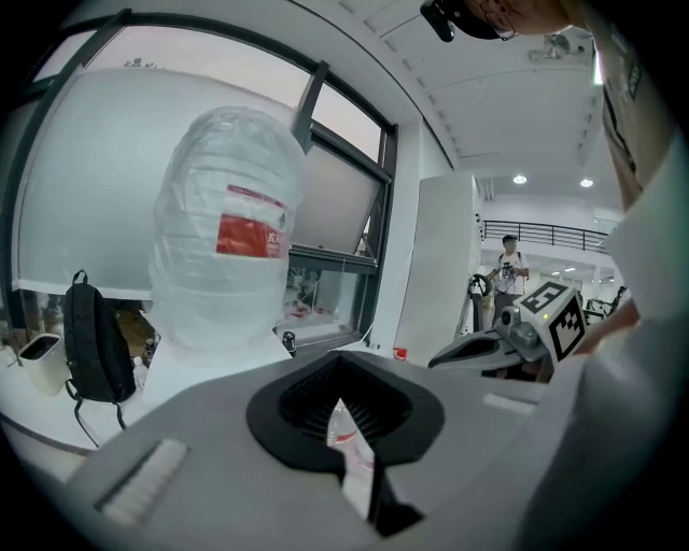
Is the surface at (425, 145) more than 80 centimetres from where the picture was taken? yes
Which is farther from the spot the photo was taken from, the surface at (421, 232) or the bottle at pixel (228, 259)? the surface at (421, 232)
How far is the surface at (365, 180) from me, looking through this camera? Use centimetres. 126.4 centimetres
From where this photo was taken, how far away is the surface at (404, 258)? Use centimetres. 124.9 centimetres
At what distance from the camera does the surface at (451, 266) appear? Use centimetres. 97.6 centimetres
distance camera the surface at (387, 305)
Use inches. 52.4 inches
